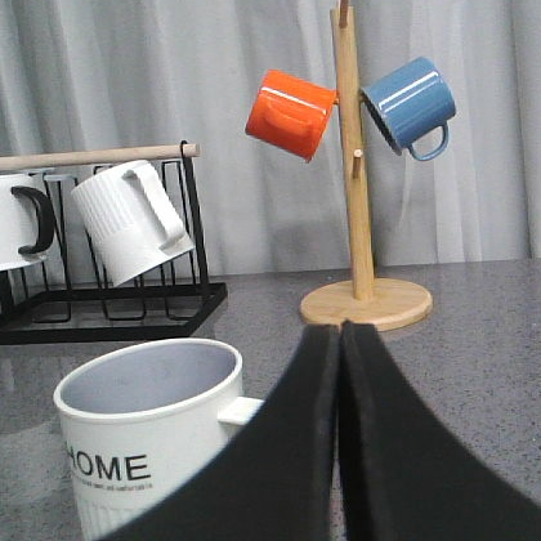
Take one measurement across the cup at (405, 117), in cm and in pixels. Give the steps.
Physical size ≈ 7.2 cm
Opposite edges: (381, 131), (450, 93)
Size in pixels = √((450 − 381)² + (131 − 93)²) = 79 px
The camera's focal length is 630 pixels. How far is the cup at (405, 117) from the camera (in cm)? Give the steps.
Depth = focal length × physical size ÷ size in pixels = 630 × 7.2 ÷ 79 = 57.4 cm
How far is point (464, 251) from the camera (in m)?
0.785
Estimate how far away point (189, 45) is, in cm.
78.0
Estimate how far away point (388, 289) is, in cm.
66.3
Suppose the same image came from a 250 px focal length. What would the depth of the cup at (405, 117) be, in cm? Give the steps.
Depth = focal length × physical size ÷ size in pixels = 250 × 7.2 ÷ 79 = 22.8 cm
